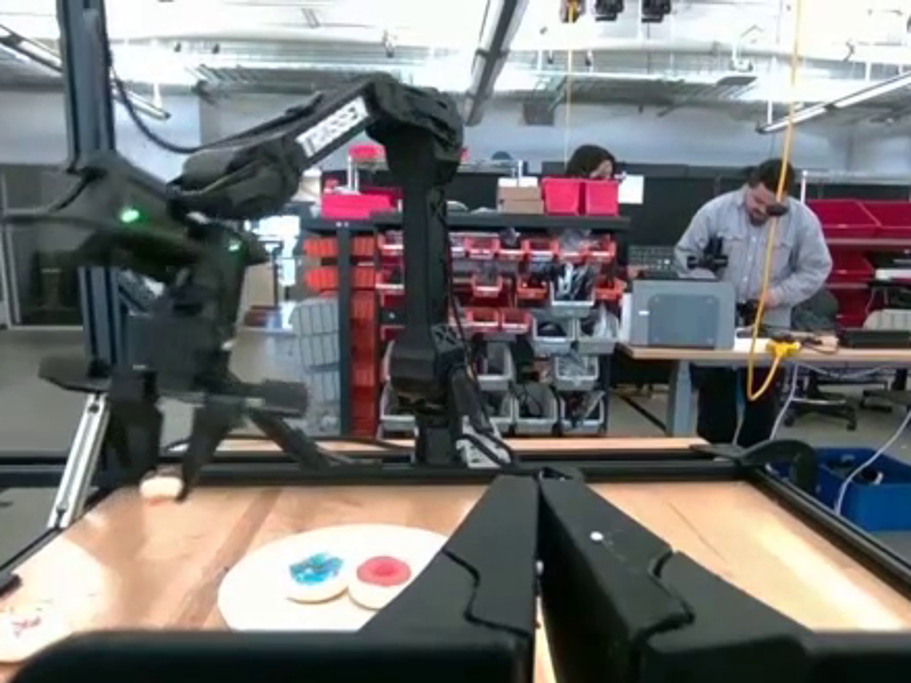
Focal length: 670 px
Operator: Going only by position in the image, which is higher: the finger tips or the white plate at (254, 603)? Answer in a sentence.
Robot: In the image, the finger tips appear higher than the white plate at (254, 603).
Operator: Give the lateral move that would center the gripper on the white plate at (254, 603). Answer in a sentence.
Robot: It's 0.169 metres to the left.
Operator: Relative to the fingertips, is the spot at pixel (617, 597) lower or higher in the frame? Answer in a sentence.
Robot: The spot at pixel (617, 597) is lower in the frame.
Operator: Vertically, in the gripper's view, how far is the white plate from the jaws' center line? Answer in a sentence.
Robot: Jog 0.276 metres down.
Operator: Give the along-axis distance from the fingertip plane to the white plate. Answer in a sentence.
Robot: The white plate is 0.308 metres ahead.
